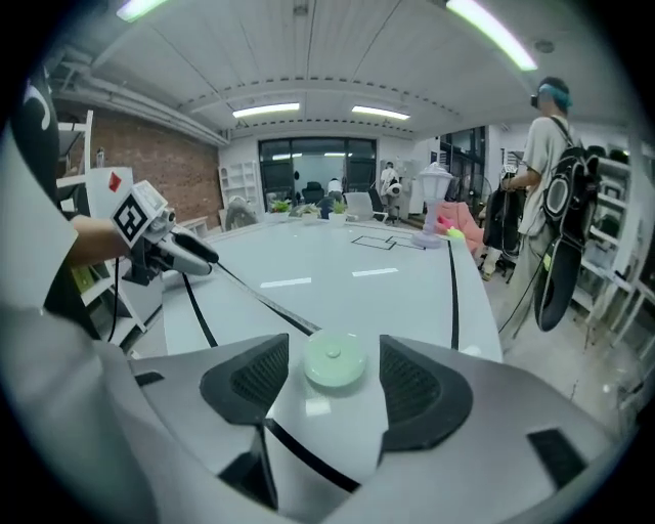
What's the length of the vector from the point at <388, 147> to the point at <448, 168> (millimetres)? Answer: Approx. 2811 millimetres.
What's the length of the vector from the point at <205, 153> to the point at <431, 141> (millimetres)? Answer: Approx. 6743 millimetres.
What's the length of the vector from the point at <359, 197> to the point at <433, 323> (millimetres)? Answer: Approx. 2493 millimetres.
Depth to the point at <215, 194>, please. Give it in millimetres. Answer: Approx. 3326 millimetres.
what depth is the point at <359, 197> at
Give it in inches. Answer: Approx. 92.4 inches.
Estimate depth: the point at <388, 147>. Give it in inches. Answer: Approx. 152.7 inches.
